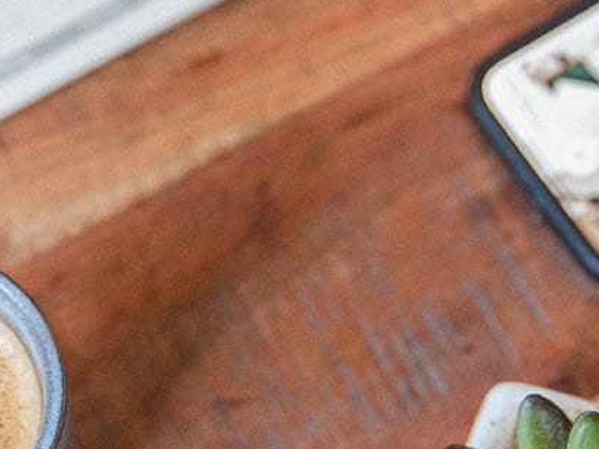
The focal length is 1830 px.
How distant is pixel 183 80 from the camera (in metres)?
0.77

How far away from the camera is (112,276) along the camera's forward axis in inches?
29.3

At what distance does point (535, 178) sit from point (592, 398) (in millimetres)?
92

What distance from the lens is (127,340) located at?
0.74 m

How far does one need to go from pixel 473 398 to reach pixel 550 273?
0.06 meters

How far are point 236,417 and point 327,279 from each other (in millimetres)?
69

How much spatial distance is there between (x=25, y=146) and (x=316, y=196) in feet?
0.40

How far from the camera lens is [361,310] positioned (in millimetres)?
747

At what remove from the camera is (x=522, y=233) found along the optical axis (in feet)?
2.50

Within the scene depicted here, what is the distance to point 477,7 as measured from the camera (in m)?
0.79

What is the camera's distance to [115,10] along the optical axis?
767 millimetres

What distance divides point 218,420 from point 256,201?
9 centimetres

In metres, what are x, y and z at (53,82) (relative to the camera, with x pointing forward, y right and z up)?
(0.76, -0.10, 0.06)

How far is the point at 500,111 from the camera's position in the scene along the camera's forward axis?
77 centimetres

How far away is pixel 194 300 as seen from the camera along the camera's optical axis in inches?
29.3

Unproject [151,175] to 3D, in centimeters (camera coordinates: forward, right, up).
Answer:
(76, -6, 2)

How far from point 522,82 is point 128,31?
165 mm

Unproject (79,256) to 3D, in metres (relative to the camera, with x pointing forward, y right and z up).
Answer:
(0.74, -0.09, -0.01)
